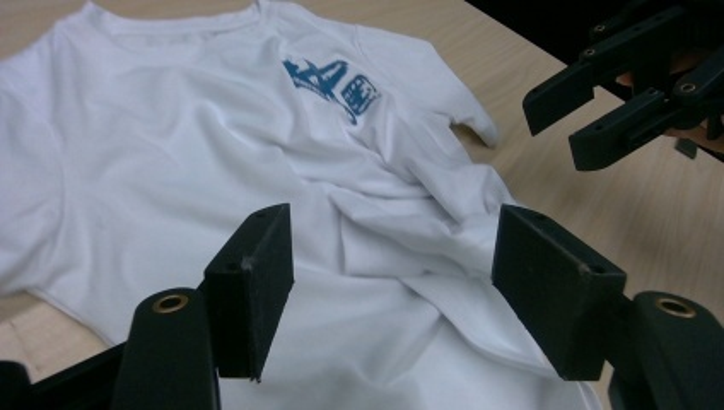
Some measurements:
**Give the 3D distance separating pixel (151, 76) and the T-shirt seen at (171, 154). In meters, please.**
0.075 m

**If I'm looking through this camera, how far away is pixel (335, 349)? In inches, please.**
6.7 in

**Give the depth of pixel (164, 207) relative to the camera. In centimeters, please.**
19.1 cm

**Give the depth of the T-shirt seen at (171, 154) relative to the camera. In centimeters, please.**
21.2 cm

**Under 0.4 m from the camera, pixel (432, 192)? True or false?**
true

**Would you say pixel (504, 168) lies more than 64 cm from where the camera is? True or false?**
false

